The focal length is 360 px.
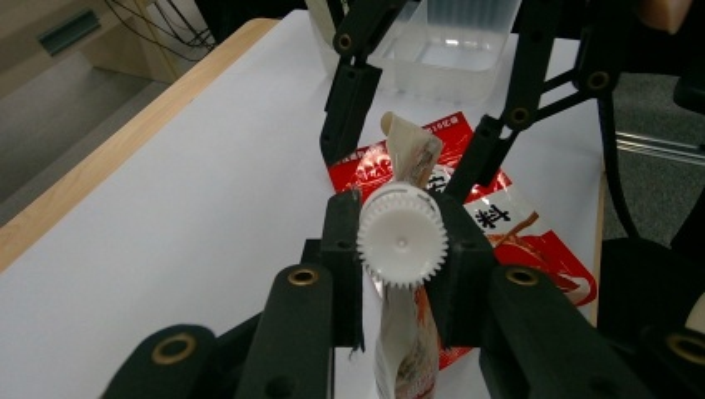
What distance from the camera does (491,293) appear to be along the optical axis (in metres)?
0.072

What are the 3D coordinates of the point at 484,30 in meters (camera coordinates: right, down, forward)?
(0.180, -0.231, 0.491)

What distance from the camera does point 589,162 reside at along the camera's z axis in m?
0.356

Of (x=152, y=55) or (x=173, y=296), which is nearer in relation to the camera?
(x=173, y=296)

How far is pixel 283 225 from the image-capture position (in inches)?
13.69

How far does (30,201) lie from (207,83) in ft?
3.855

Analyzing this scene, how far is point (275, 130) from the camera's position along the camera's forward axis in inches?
17.14

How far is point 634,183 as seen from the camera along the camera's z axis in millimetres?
1071

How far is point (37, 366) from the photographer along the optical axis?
0.288 metres

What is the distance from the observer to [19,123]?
155.6 cm

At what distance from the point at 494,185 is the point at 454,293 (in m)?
0.289

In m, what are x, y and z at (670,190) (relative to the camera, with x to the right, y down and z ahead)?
(0.929, -0.027, 1.046)

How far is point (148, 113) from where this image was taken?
1.697 feet

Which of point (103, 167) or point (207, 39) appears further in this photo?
point (207, 39)

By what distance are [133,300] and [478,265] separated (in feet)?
1.092

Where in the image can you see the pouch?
(403, 333)

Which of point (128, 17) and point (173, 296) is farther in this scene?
point (128, 17)

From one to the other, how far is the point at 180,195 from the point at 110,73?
5.878 ft
